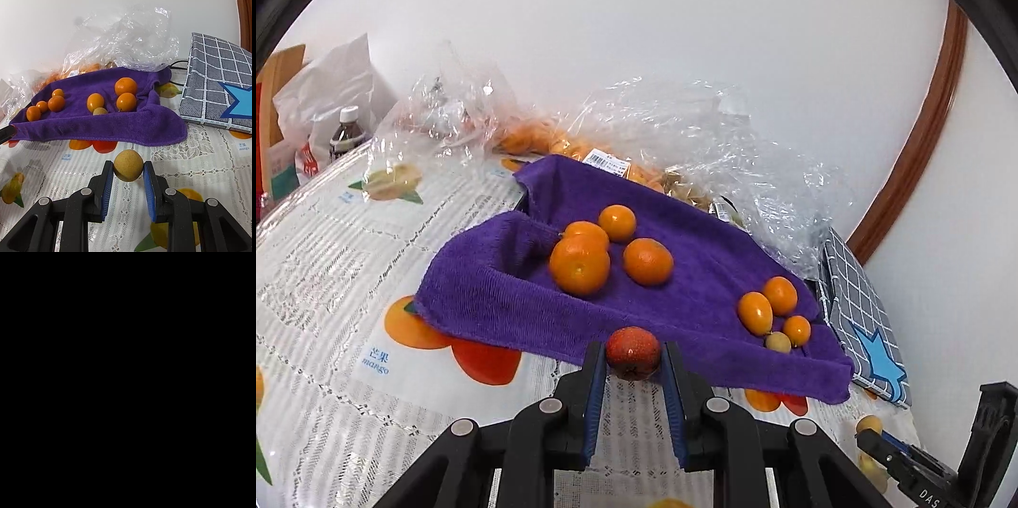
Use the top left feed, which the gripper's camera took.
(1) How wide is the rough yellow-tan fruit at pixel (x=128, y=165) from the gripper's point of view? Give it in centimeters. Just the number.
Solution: 2.7
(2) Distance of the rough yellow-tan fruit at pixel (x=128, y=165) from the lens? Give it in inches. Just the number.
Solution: 4.3
